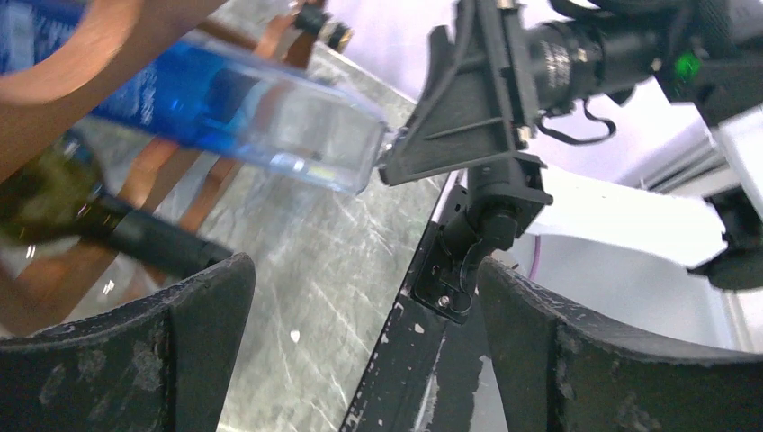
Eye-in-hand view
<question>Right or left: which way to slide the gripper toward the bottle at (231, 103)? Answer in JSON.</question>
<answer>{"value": "left"}</answer>
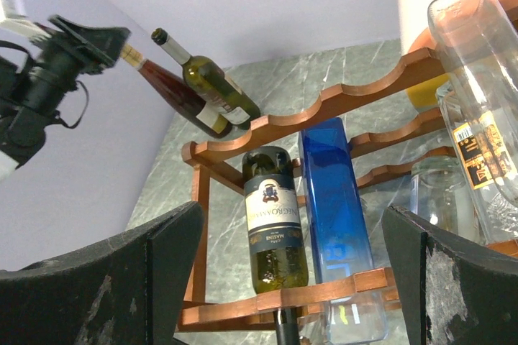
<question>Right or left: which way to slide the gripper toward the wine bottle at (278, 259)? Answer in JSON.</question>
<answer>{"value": "left"}</answer>
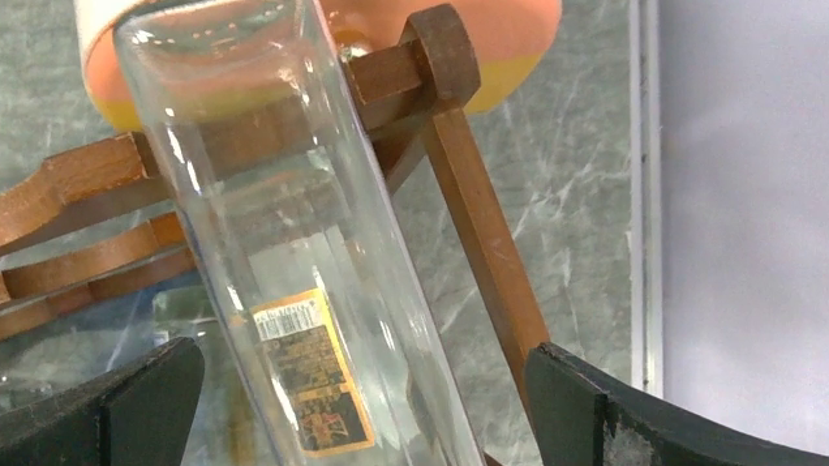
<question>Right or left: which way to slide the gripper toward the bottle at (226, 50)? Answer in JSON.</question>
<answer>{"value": "left"}</answer>
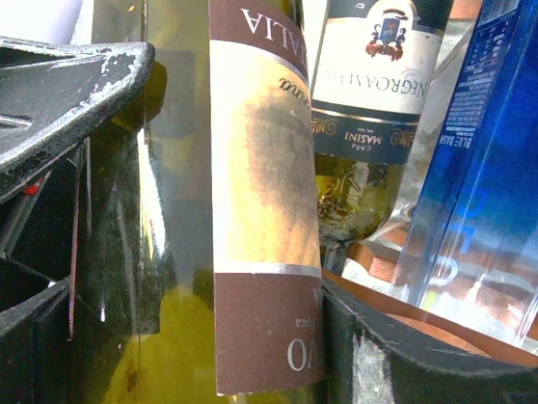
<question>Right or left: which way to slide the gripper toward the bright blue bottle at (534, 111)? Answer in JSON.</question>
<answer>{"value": "right"}</answer>
